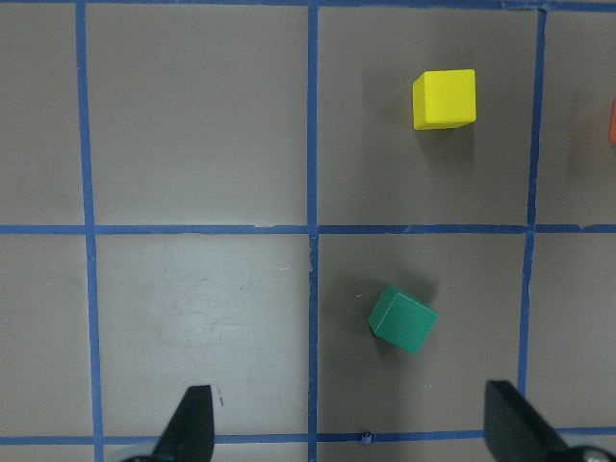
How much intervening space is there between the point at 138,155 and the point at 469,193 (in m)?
0.360

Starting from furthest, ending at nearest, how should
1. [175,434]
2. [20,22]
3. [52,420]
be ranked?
1. [52,420]
2. [20,22]
3. [175,434]

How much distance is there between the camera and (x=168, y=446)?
0.111 metres

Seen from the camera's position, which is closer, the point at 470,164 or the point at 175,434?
the point at 175,434

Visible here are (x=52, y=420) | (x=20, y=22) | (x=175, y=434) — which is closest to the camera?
(x=175, y=434)

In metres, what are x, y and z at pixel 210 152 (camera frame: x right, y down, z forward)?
(-0.107, -0.086, 0.476)

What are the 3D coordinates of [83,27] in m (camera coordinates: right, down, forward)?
(-0.234, -0.212, 0.459)

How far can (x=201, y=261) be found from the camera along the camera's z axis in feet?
1.598

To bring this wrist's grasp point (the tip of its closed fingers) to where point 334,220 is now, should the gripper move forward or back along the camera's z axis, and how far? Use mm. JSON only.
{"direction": "forward", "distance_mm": 327}

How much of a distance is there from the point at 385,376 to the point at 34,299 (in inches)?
15.62

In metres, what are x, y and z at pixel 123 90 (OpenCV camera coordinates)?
(-0.195, -0.148, 0.466)

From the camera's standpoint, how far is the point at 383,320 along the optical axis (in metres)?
0.448

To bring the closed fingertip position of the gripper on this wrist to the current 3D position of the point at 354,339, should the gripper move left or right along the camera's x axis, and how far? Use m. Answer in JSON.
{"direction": "right", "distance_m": 0.037}

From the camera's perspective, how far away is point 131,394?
1.636 ft

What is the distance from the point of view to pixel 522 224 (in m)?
0.495

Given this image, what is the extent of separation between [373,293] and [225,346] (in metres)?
0.175

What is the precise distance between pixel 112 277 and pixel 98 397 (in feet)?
0.453

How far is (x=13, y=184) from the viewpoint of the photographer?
0.472 meters

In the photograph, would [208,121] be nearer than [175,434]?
No

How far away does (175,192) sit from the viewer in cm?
47.9

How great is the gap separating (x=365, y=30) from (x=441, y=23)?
8.1 cm

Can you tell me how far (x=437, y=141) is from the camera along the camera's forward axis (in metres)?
0.483

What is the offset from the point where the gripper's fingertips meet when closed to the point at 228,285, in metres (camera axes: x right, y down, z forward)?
(-0.102, 0.000, 0.330)

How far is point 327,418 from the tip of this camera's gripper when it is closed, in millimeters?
381

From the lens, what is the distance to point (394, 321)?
1.471ft

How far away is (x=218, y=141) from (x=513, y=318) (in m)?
0.382
